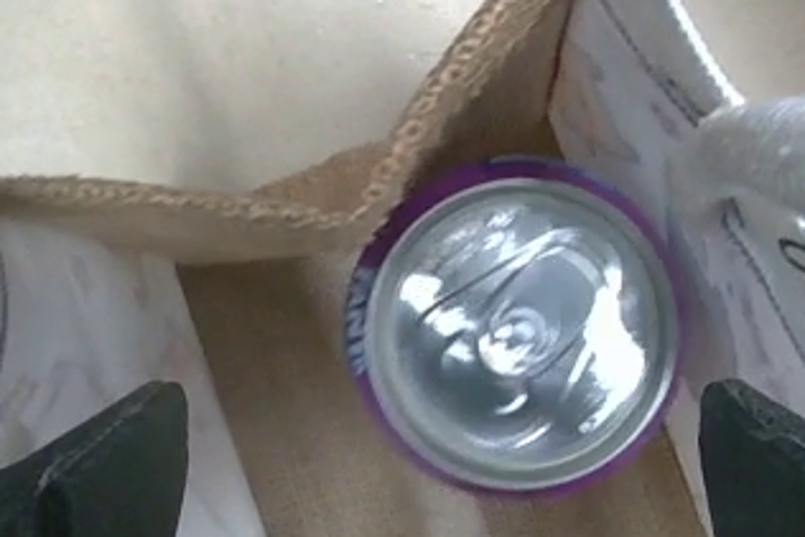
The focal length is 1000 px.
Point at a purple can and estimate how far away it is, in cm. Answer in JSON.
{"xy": [515, 316], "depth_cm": 17.7}
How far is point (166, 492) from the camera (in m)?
0.138
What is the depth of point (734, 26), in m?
0.303
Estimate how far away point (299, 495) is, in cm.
28.4
